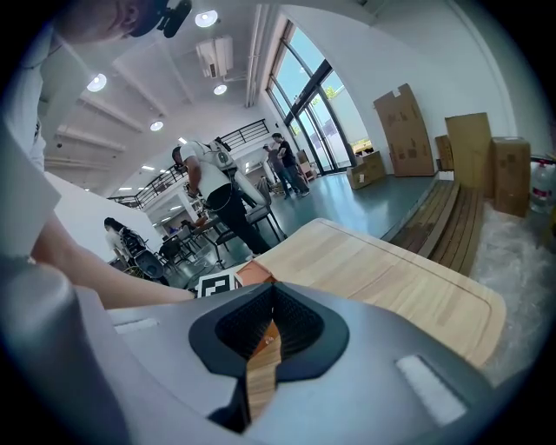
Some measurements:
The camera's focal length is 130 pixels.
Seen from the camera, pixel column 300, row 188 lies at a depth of 3152 millimeters.
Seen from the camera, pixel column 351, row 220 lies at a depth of 1394 millimeters.
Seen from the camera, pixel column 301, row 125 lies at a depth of 3894 millimeters.
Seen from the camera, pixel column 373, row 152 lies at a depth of 1790 millimeters.
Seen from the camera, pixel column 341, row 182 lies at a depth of 2779 millimeters.
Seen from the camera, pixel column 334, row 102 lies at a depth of 2368 millimeters.
